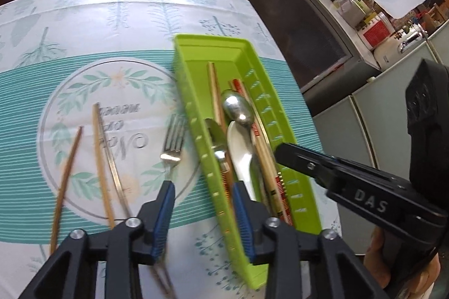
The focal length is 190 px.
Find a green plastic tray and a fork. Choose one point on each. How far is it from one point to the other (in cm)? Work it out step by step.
Green plastic tray: at (234, 57), depth ≈ 28.5 cm
Fork: at (175, 135), depth ≈ 21.9 cm
Gap across the image ≈ 14.6 cm
Depth gap = 28.5 - 21.9 = 6.6 cm
Total distance = √(gap across the image² + depth gap²) = √(14.6² + 6.6²) = 16.0 cm
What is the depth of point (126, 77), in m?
0.224
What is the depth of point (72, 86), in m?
0.194
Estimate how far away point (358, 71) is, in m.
0.432
